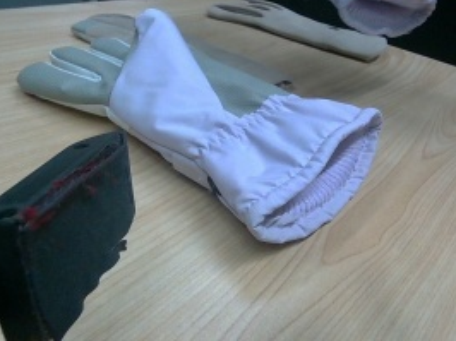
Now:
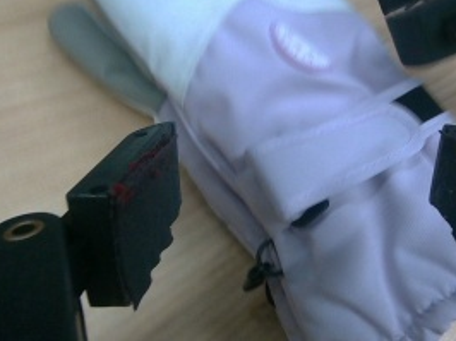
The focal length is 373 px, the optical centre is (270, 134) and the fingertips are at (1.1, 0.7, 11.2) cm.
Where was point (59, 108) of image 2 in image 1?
[22, 126]
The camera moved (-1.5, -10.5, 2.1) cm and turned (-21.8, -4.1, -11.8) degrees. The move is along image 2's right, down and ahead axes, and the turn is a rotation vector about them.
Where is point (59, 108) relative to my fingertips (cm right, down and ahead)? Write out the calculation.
Same point in image 1: (22, 126)
Lens distortion: small
Without the rotation = (22, 126) rotated by (21.8, 4.1, 11.8) degrees = (56, -73)
Disparity in y = -73 - 108 = -181 px
Pixels from centre = -73 - 134 = -207 px
Depth = (focal length * move down - pixels from centre * move ahead) / disparity = (373 * (-10.5) - (-207) * 2.1) / (-181) = (-3916.5 - (-434.7)) / (-181) = -3481.8 / (-181) = 19.2 cm
Right of the camera ≈ -11.0 cm
Down from the camera ≈ -1.4 cm
Offset = (right, down, depth) - fingertips = (-11.0, -1.4, 19.2) - (1.1, 0.7, 11.2) = (-12.1, -2.1, 8.0) cm
Is that point where the fingertips would close? no
